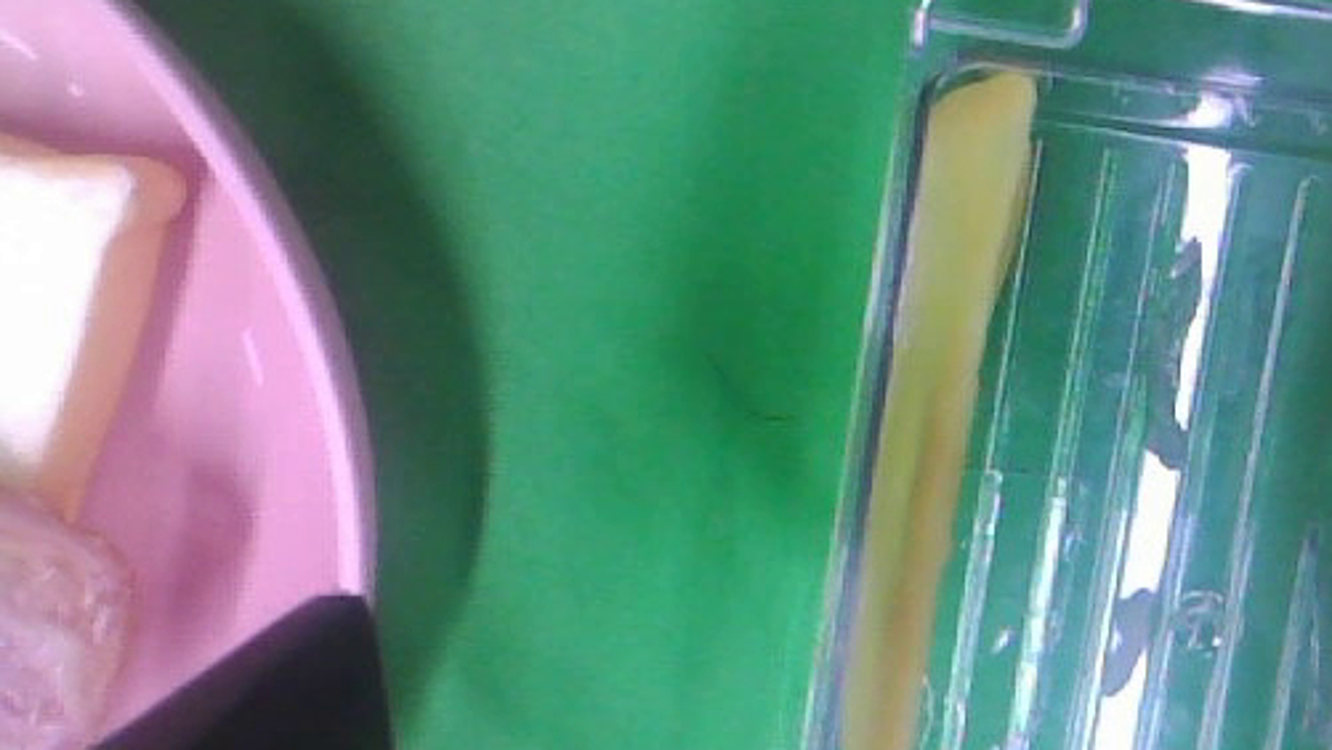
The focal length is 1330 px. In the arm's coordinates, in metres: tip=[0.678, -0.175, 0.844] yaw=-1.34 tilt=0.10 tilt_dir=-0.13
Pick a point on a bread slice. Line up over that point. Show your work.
Bread slice: at (86, 222)
Going straight down, the gripper lands at: (815, 350)
Error right in the picture ≈ -0.101 m
Error up in the picture ≈ 0.025 m
Picture right, in the arm's axes = (cos(yaw), sin(yaw)) = (cos(-1.34), sin(-1.34)) = (0.229, -0.973)
Picture up, in the arm's axes = (-sin(yaw), cos(yaw)) = (0.973, 0.229)
Move = error right × picture right + error up × picture up = -0.101 × (0.229, -0.973) + 0.025 × (0.973, 0.229) = (0.001, 0.104) m
Goal = tip + move = (0.678, -0.175) + (0.001, 0.104) = (0.679, -0.071) m
Distance to move = √(0.001² + 0.104²) = 0.104 m
Lined up to begin with (within 0.02 m)? 0.104 ≥ 0.02, so no
